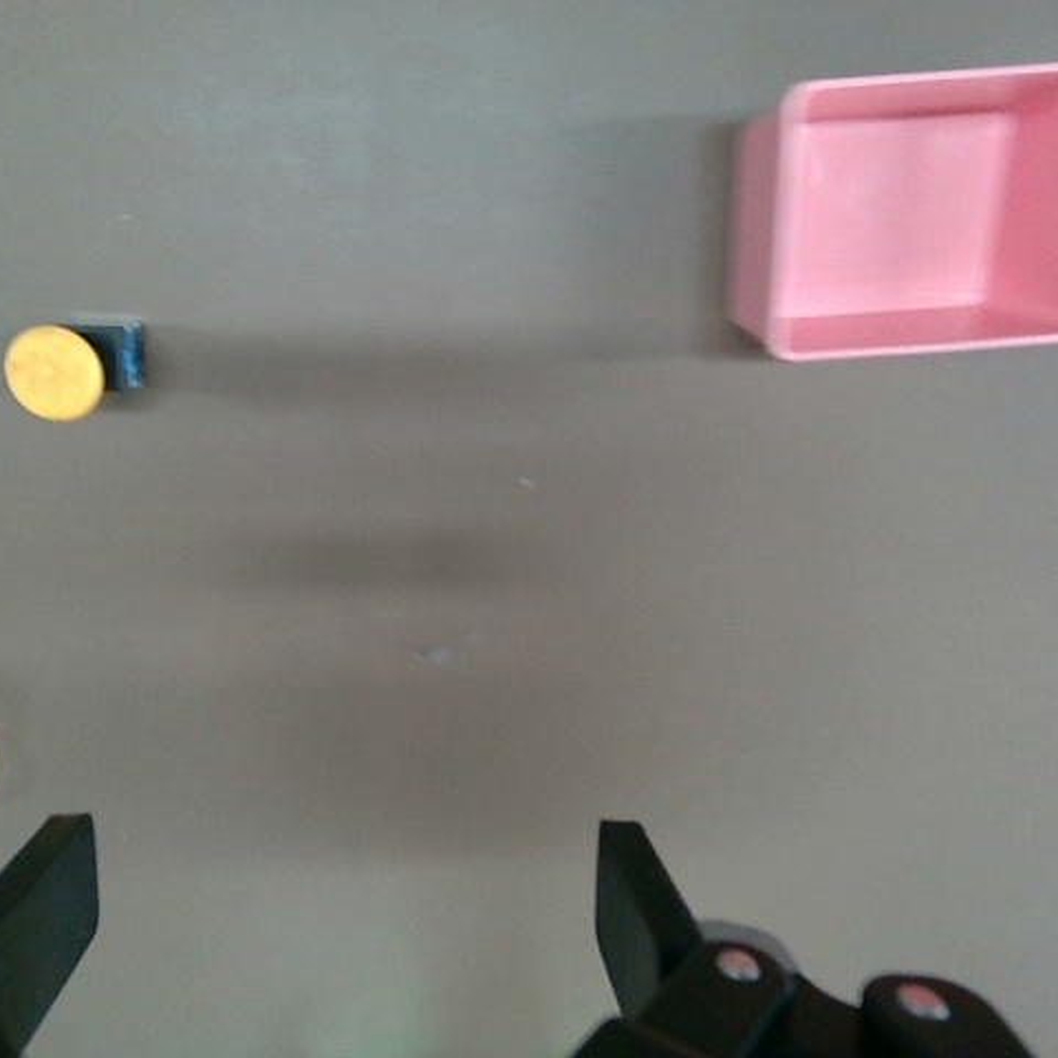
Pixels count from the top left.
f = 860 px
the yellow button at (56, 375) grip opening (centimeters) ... 4
